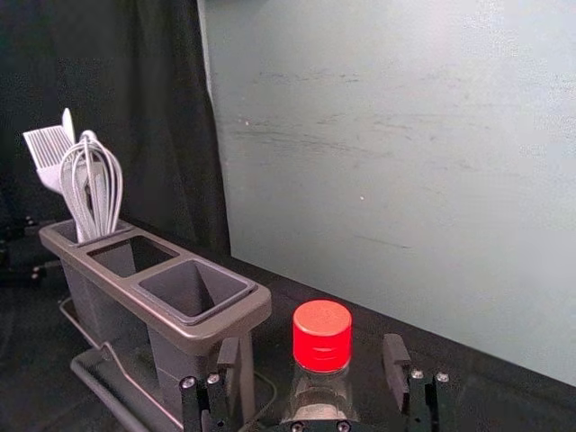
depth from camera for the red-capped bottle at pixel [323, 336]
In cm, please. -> 16.4 centimetres
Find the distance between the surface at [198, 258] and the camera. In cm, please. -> 25.4 centimetres
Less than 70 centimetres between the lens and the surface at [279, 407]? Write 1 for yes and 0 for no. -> 1
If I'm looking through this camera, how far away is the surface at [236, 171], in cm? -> 96.2 centimetres
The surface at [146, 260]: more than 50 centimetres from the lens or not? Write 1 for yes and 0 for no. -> 0
